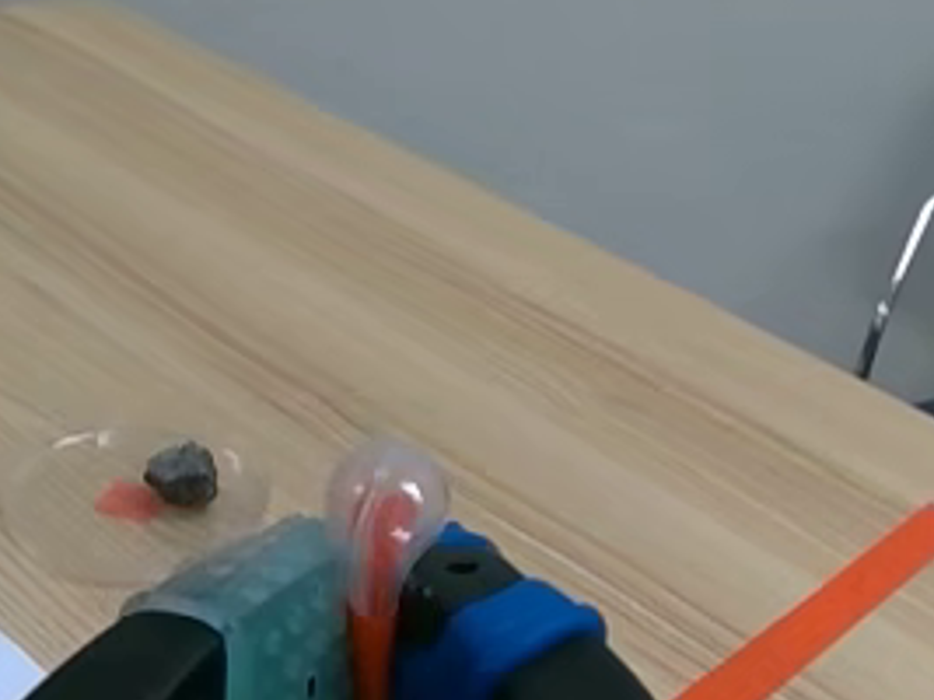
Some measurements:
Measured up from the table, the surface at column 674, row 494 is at 0 mm.
